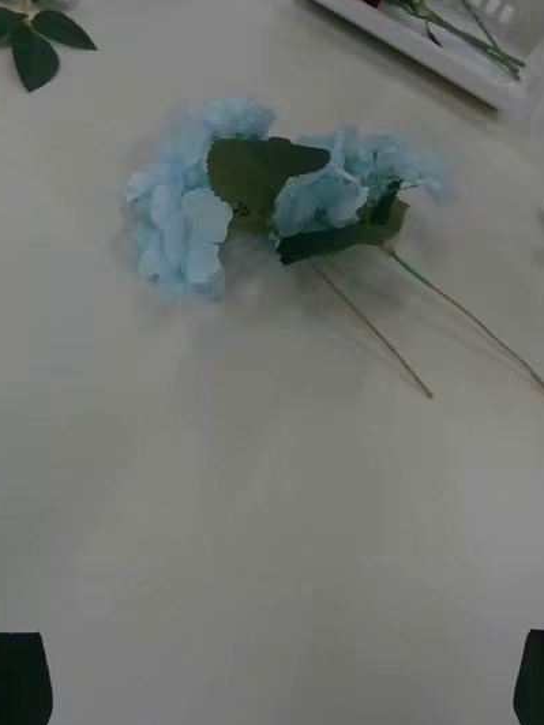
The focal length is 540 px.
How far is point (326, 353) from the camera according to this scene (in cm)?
41.6

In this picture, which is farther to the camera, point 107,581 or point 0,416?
point 0,416

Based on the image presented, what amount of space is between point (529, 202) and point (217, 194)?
414 millimetres

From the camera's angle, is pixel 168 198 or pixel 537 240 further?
pixel 537 240

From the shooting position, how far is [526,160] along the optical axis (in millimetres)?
667

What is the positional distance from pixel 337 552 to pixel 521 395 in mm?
230

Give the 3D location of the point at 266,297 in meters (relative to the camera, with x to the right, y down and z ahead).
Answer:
(-0.004, -0.051, 0.428)

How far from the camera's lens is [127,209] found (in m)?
0.434

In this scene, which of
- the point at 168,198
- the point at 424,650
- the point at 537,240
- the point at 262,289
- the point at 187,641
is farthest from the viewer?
the point at 537,240

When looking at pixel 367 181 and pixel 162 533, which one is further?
pixel 367 181

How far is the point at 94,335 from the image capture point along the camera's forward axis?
0.367m

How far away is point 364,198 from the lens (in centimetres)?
41.0

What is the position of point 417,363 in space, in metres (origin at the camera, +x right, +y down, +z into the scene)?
(0.120, 0.001, 0.439)

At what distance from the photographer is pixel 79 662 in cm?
26.8

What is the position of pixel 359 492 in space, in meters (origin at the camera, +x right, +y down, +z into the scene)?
(0.060, 0.089, 0.362)

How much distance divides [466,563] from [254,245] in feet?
0.968

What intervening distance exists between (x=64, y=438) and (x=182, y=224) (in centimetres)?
16.4

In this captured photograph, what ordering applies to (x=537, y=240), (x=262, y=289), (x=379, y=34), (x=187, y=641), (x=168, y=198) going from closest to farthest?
(x=187, y=641) → (x=168, y=198) → (x=262, y=289) → (x=537, y=240) → (x=379, y=34)

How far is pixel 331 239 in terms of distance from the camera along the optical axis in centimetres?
42.4

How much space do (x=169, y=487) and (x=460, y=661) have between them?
211 millimetres

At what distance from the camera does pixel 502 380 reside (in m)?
0.456

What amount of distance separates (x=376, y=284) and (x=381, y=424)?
0.139 metres

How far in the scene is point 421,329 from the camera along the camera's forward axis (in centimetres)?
46.0
